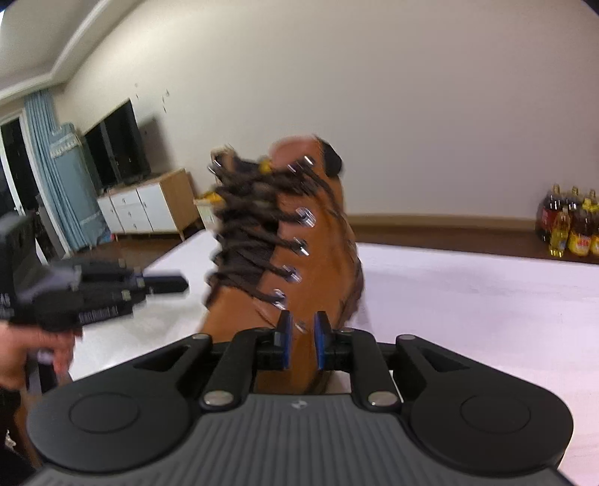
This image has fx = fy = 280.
I need to know if the spot at pixel (166, 181) is closer than 0.9 m to the camera. no
How far is the spot at pixel (471, 217) from me, looking through this camera? [m] Digits only. 1.45
the spot at pixel (398, 147) further than 0.8 m from cam yes
From where this photo was taken, how far away is the spot at pixel (510, 192)? [m] Digits only. 1.25
the depth at the spot at pixel (177, 233)? [m] Digits only. 2.21
